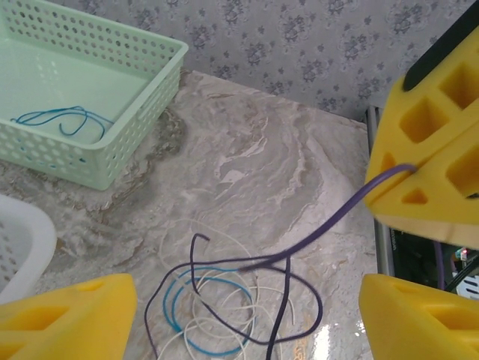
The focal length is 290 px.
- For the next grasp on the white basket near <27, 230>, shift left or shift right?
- left
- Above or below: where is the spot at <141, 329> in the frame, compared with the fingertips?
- below
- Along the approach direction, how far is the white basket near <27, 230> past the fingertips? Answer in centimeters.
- 9.2 cm
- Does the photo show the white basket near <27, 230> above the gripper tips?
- yes
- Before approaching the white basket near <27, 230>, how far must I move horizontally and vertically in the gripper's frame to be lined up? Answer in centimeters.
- left 14.9 cm; down 4.4 cm
